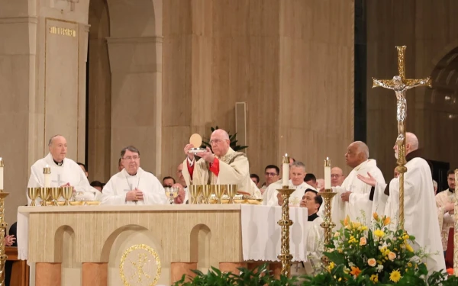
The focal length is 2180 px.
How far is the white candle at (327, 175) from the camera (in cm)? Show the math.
Edges: (327, 156), (327, 189)
Physical size: about 26.6 cm
Apparent size = 189 - 156 = 33 px
Distance = focal length * physical size / apparent size = 2180 * 26.6 / 33 = 1757.2 cm
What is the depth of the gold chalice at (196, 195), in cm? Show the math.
Edges: (195, 184), (195, 204)
Physical size: about 16.4 cm
Apparent size = 204 - 184 = 20 px
Distance = focal length * physical size / apparent size = 2180 * 16.4 / 20 = 1787.6 cm
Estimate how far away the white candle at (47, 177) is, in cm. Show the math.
Edges: (46, 164), (48, 187)
Physical size: about 20.5 cm
Apparent size = sqrt((48 - 46)^2 + (187 - 164)^2) = 23 px
Distance = focal length * physical size / apparent size = 2180 * 20.5 / 23 = 1943.0 cm
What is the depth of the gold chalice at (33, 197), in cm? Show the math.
Edges: (33, 187), (33, 206)
Physical size: about 16.7 cm
Apparent size = 206 - 187 = 19 px
Distance = focal length * physical size / apparent size = 2180 * 16.7 / 19 = 1916.1 cm
